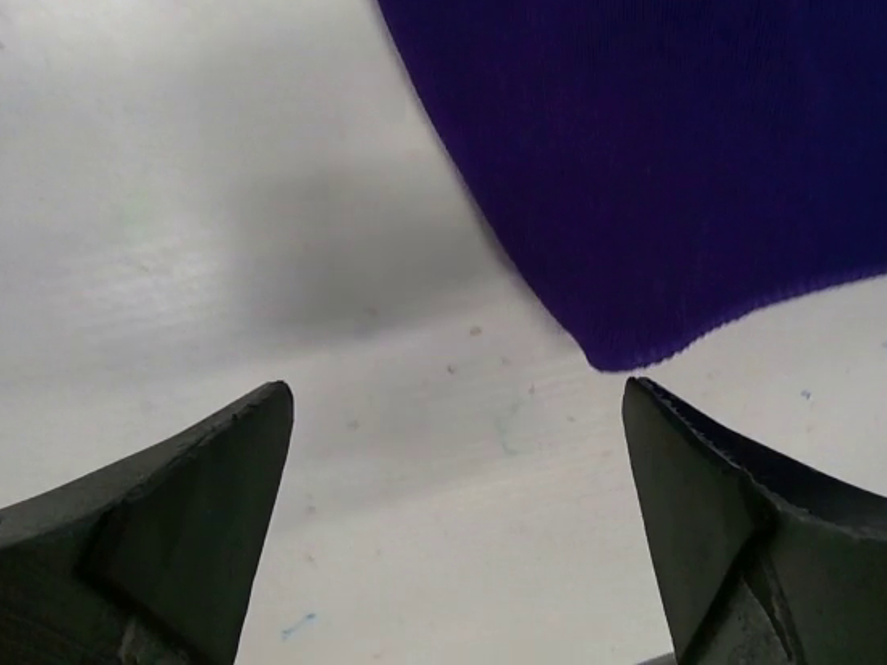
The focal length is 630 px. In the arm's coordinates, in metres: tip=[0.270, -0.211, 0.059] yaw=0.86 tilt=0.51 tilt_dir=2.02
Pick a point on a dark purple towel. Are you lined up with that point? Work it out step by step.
Dark purple towel: pixel (713, 105)
Where the gripper would land: (428, 302)
Offset right in the image ≈ 0.089 m
Offset up in the image ≈ 0.059 m
Image right, in the arm's axes = (cos(yaw), sin(yaw)) = (cos(0.86), sin(0.86)) = (0.652, 0.758)
Image up, in the arm's axes = (-sin(yaw), cos(yaw)) = (-0.758, 0.652)
Move = offset right · image right + offset up · image up = 0.089 · (0.652, 0.758) + 0.059 · (-0.758, 0.652) = (0.013, 0.106) m
Target = tip + move = (0.270, -0.211) + (0.013, 0.106) = (0.283, -0.105) m
Length of the move = √(0.013² + 0.106²) = 0.107 m
Lined up (within 0.02 m)? 0.107 ≥ 0.02, so no
